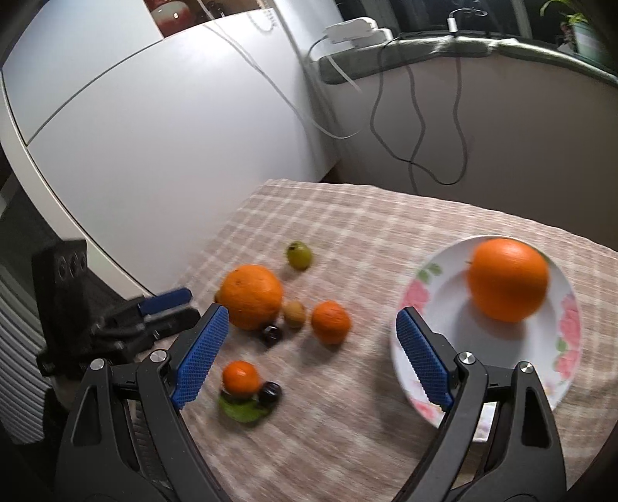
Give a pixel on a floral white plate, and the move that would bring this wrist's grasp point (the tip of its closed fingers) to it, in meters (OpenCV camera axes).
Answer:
[443, 293], offset (0.118, 0.007, 0.057)

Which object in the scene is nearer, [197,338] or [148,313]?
[197,338]

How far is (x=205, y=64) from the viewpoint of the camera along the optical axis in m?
0.338

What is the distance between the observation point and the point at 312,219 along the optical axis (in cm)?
35.1

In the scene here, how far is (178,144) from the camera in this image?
361 mm

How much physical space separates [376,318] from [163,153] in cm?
42.1

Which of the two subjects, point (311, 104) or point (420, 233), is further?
point (311, 104)

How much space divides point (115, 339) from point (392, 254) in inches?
10.93

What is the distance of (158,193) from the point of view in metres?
0.358

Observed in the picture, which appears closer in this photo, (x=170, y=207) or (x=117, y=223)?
(x=117, y=223)

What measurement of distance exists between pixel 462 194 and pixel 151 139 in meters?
0.707

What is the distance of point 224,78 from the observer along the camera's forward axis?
38.0 centimetres

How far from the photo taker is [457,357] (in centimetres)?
6.8

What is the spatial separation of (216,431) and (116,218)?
1.174 feet

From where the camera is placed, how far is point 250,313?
23.0 cm

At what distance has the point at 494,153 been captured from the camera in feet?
1.259

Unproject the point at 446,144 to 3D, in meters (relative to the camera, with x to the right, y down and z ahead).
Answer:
(0.311, -0.229, 0.449)

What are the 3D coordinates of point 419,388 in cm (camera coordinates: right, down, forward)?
(7.7, 10.2, 13.3)
